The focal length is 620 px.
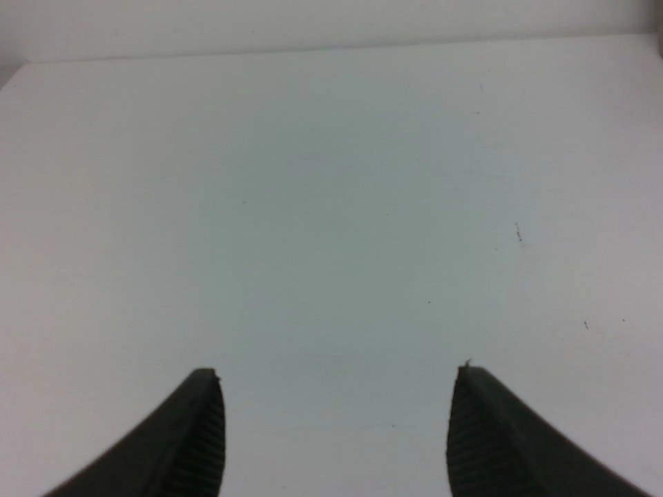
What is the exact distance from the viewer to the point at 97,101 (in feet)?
1.714

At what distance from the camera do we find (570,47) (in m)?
0.540

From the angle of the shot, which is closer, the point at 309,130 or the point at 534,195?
the point at 534,195

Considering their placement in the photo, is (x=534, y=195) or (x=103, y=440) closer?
(x=103, y=440)

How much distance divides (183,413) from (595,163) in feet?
1.247

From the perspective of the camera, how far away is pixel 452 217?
379 millimetres

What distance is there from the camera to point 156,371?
304mm

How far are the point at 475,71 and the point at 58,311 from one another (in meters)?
0.369

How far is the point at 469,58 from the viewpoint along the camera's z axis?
0.535m

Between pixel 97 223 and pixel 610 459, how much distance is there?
31.4 centimetres

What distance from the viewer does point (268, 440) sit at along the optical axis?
0.271 m

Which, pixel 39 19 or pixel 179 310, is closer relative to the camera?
pixel 179 310

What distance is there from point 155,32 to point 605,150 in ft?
1.316

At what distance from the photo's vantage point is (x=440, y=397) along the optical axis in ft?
0.928

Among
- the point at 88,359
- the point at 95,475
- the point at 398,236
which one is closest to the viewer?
the point at 95,475

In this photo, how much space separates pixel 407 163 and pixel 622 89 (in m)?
0.189

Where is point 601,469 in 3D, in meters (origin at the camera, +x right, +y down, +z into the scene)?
(0.035, 0.029, 0.081)

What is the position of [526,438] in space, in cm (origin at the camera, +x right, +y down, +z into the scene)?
(2.7, 2.7, 8.8)

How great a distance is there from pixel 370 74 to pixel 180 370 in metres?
0.321

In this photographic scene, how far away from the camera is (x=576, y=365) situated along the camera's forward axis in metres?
0.293

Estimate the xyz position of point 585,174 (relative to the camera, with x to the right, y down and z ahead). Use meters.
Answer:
(0.163, -0.047, 0.403)

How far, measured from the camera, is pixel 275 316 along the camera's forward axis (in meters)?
0.326

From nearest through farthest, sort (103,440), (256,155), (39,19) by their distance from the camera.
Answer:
(103,440), (256,155), (39,19)
